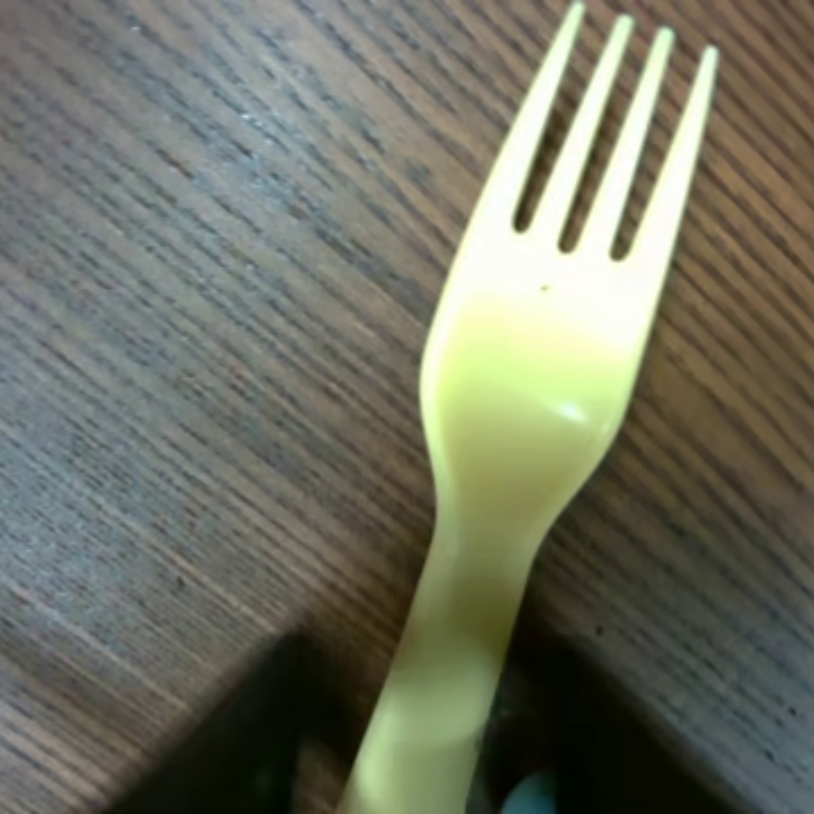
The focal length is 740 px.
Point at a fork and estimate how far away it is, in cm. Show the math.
Pixel: (548, 308)
Edges: (422, 396), (604, 450)
Apparent size = √((604 - 422)² + (450 - 396)²) = 190 px
True size ≈ 2.4 cm
Distance = focal length × true size / apparent size = 740 × 2.4 / 190 = 9.3 cm
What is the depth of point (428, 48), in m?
0.091
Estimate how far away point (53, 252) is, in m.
0.092
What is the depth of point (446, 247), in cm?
9.4
